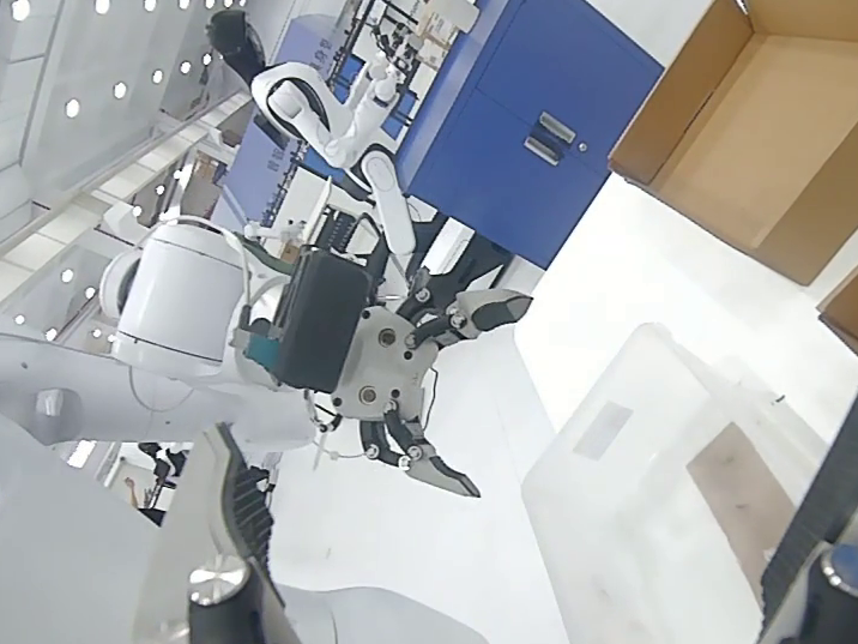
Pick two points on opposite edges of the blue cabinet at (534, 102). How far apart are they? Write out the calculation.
Actual span ≈ 56.1 cm
Edge pixels: (468, 226), (588, 3)
Apparent span = √((588 − 468)² + (226 − 3)²) = 253 px
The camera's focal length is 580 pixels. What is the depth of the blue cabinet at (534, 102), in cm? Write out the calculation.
Depth = focal length × actual span / apparent span = 580 × 56.1 / 253 = 128.6 cm
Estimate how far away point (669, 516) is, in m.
0.49
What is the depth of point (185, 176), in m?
4.74
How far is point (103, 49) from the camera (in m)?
4.34
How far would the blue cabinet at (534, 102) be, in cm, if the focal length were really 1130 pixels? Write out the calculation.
Depth = focal length × actual span / apparent span = 1130 × 56.1 / 253 = 250.6 cm
